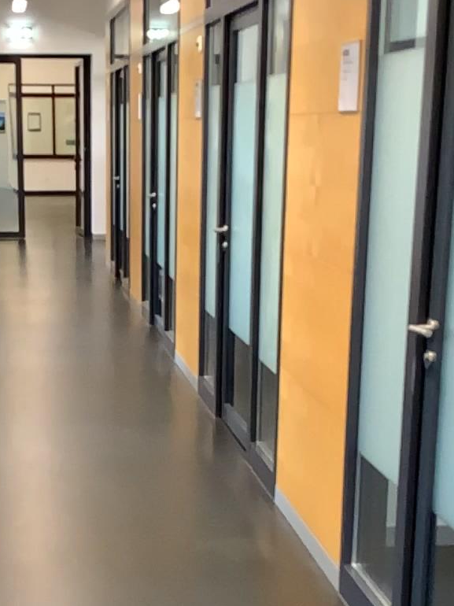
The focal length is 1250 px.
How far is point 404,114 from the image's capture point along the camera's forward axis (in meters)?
3.45

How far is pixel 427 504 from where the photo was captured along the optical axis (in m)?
3.51

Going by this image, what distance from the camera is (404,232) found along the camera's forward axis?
3.44 meters

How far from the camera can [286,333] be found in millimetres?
4790

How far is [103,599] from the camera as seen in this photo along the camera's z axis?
13.4ft

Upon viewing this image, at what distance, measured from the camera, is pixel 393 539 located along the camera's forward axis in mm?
3542
